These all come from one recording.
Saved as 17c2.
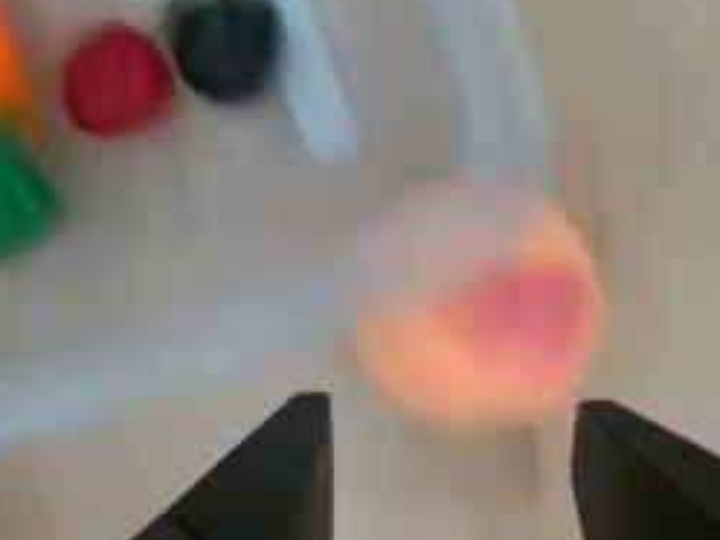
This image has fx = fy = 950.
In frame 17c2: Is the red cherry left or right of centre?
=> Left
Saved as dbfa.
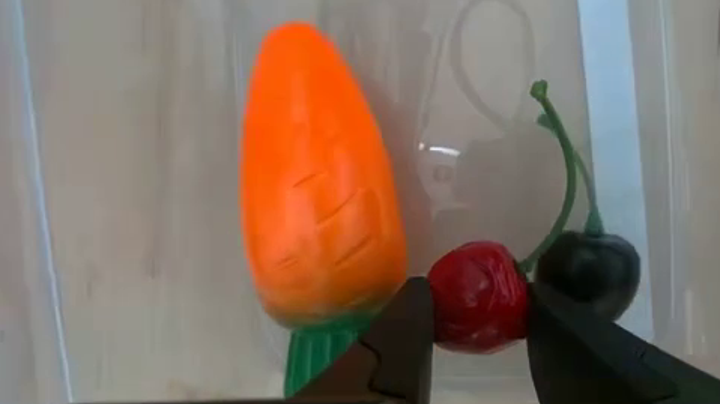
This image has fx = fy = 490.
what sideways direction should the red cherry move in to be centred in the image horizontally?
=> Left
